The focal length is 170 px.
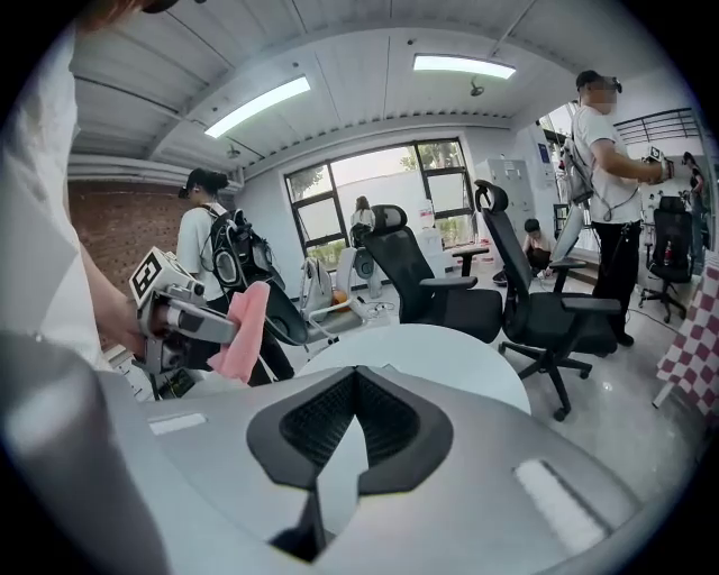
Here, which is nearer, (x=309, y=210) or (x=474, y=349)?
(x=474, y=349)

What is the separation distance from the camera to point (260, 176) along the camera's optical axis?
3079 millimetres

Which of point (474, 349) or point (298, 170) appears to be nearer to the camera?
point (474, 349)

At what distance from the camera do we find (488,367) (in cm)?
28.3

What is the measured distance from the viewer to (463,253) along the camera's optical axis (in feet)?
3.45

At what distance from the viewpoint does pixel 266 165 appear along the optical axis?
2927 mm

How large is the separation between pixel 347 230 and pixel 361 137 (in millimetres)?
1962

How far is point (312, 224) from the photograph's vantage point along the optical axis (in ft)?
11.96

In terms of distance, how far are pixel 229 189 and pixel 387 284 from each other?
386.3 cm

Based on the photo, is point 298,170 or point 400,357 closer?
point 400,357

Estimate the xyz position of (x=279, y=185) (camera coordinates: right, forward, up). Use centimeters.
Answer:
(-171.4, 313.5, 215.0)

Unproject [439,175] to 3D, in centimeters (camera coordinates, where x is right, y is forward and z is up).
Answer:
(171.5, 302.4, 233.8)

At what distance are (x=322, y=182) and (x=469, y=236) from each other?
11.235 feet

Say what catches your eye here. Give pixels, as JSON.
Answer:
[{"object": "cloth", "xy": [243, 319]}]

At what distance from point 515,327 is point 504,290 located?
184.3cm

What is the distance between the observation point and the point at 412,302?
3.302 ft

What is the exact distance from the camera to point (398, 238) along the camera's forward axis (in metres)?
1.15

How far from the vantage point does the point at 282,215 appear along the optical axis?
331.0 centimetres
